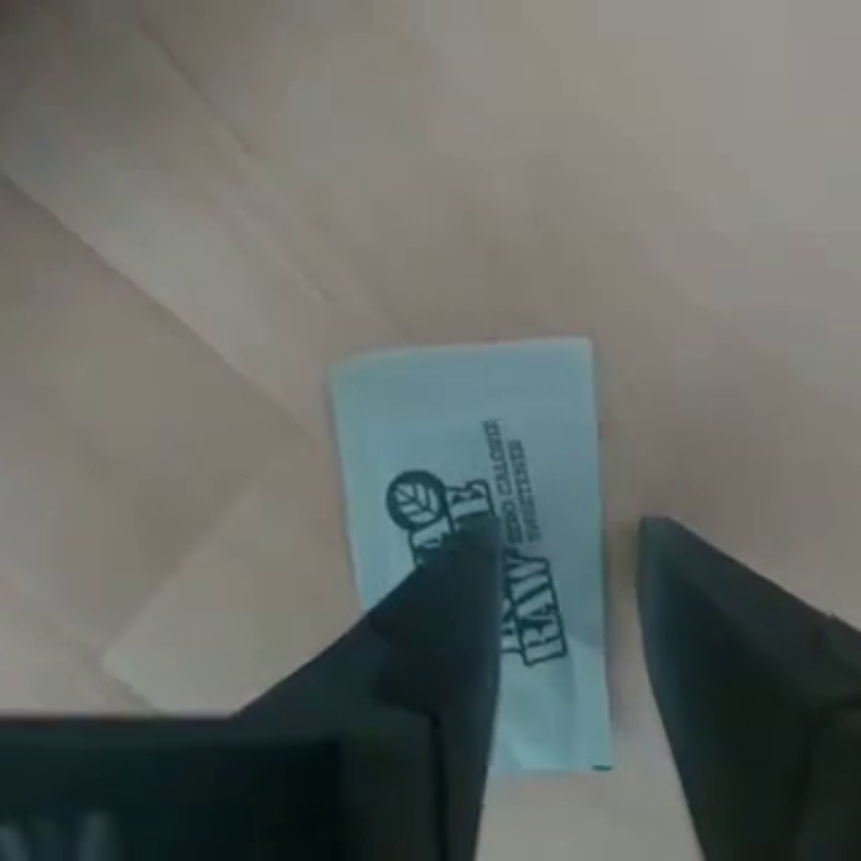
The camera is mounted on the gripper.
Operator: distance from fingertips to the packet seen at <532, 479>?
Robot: It's 1.8 cm.
